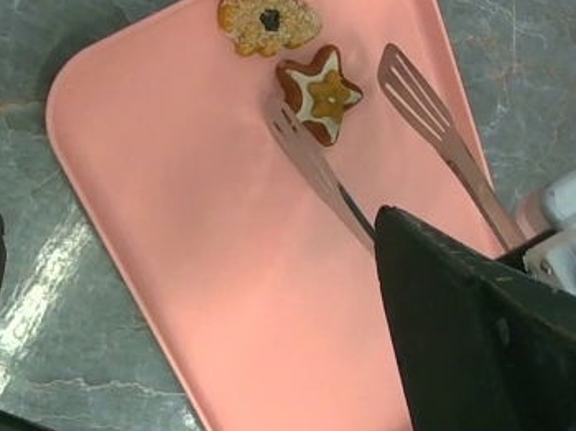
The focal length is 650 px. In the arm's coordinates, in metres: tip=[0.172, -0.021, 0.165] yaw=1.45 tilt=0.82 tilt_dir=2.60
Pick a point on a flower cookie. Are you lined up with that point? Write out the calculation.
Flower cookie: pixel (264, 20)
Going straight down, the gripper lands at: (57, 148)
Error right in the picture ≈ 0.103 m
Error up in the picture ≈ 0.057 m
Picture right, in the arm's axes = (cos(yaw), sin(yaw)) = (cos(1.45), sin(1.45)) = (0.121, 0.993)
Picture up, in the arm's axes = (-sin(yaw), cos(yaw)) = (-0.993, 0.121)
Move = error right × picture right + error up × picture up = 0.103 × (0.121, 0.993) + 0.057 × (-0.993, 0.121) = (-0.044, 0.109) m
Target = tip + move = (0.172, -0.021) + (-0.044, 0.109) = (0.128, 0.088) m
Distance to move = √((-0.044)² + 0.109²) = 0.118 m
Lined up (within 0.02 m)? 0.118 ≥ 0.02, so no
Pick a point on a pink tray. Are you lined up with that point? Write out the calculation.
Pink tray: pixel (257, 291)
Going straight down, the gripper lands at: (57, 148)
Error right in the picture ≈ 0.106 m
Error up in the picture ≈ -0.086 m
Picture right, in the arm's axes = (cos(yaw), sin(yaw)) = (cos(1.45), sin(1.45)) = (0.121, 0.993)
Picture up, in the arm's axes = (-sin(yaw), cos(yaw)) = (-0.993, 0.121)
Move = error right × picture right + error up × picture up = 0.106 × (0.121, 0.993) + (-0.086) × (-0.993, 0.121) = (0.098, 0.095) m
Target = tip + move = (0.172, -0.021) + (0.098, 0.095) = (0.270, 0.074) m
Distance to move = √(0.098² + 0.095²) = 0.136 m
Lined up (within 0.02 m)? 0.136 ≥ 0.02, so no
